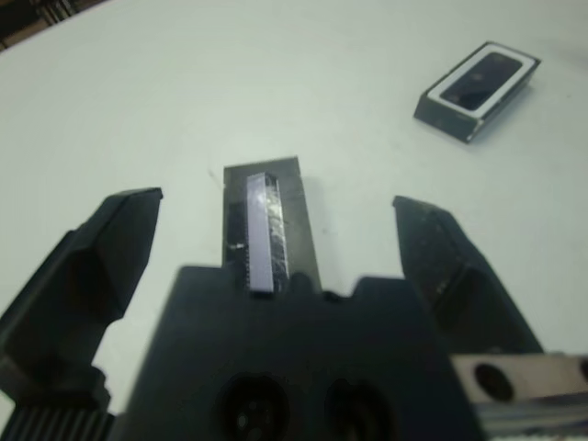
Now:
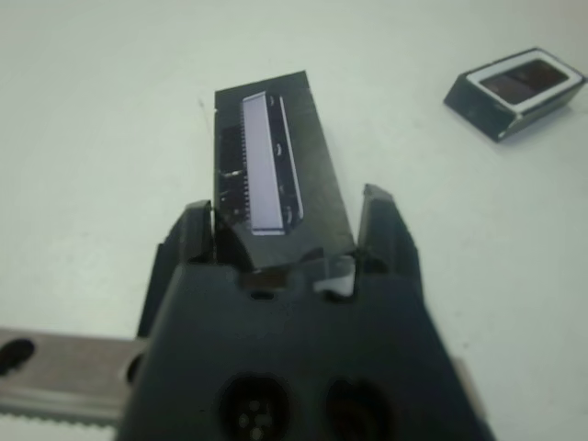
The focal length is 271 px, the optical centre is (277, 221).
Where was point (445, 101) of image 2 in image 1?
[414, 116]
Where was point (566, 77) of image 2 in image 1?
[520, 64]
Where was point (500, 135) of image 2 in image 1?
[468, 138]
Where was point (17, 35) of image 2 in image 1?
[39, 144]
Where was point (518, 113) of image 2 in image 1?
[479, 118]
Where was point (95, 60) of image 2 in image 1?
[114, 154]
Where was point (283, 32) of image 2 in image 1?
[261, 86]
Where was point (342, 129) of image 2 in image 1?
[332, 165]
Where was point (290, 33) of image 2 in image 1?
[268, 85]
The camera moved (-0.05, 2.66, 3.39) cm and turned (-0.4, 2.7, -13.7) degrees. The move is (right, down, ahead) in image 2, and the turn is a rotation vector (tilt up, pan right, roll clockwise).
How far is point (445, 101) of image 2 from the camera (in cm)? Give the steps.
Match in image 1: (414, 116)
Lens distortion: small
Without the rotation = (414, 116) rotated by (0.4, -2.7, 13.7) degrees = (419, 150)
Parallax in y = 150 − 101 = 49 px
Pixels from centre = 150 − 221 = -71 px
Depth = (focal length × move down − pixels from centre × move ahead) / parallax = (271 × 2.66 − (-71) × 3.39) / 49 = (720.86 − (-240.69)) / 49 = 961.55 / 49 = 19.6 cm
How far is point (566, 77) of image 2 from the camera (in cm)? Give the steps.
Match in image 1: (520, 64)
Lens distortion: too large to triangulate
Depth ≈ 19.1 cm
